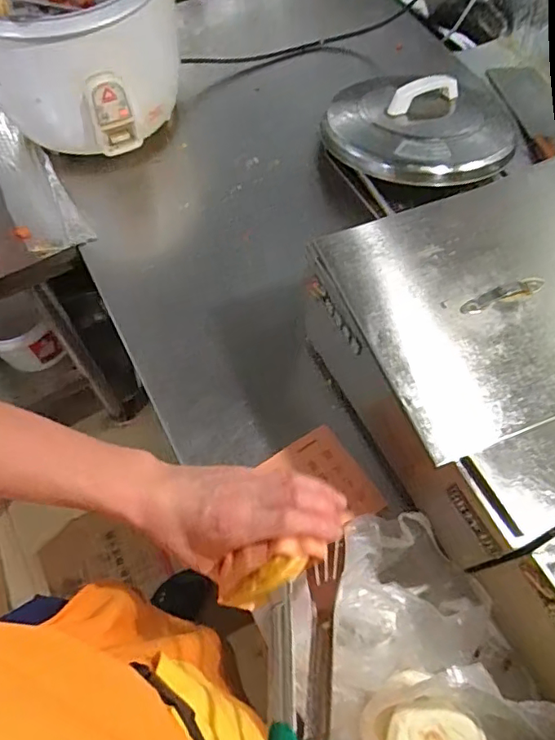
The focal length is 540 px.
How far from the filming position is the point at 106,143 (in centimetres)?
82.9

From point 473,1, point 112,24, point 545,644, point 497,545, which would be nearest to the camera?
point 497,545

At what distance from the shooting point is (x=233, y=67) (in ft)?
3.205

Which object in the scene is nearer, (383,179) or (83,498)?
(83,498)

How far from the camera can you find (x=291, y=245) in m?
0.820

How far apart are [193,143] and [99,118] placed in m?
0.171

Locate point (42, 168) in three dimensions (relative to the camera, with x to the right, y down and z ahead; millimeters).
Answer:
(-383, -329, 881)

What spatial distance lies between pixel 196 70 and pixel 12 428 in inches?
31.57

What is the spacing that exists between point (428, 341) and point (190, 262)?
18.13 inches

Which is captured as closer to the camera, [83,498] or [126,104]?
[83,498]

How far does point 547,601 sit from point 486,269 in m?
0.314

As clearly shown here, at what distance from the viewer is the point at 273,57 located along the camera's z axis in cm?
99.6

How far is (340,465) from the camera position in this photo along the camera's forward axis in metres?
0.648

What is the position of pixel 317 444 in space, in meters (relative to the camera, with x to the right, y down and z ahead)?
(0.050, 0.092, 0.661)

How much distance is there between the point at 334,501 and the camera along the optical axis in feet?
1.447

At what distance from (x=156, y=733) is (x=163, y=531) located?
15.3 centimetres

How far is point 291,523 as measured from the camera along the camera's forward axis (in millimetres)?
408

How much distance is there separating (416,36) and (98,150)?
0.576 m

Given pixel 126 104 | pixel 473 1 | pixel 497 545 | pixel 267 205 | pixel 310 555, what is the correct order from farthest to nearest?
pixel 473 1
pixel 267 205
pixel 126 104
pixel 497 545
pixel 310 555

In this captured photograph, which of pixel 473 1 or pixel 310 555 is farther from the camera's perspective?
pixel 473 1

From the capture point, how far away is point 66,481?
40.6 centimetres

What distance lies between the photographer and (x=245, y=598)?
41.5 cm

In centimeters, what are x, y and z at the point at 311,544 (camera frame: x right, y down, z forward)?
(2.6, 13.2, 40.8)
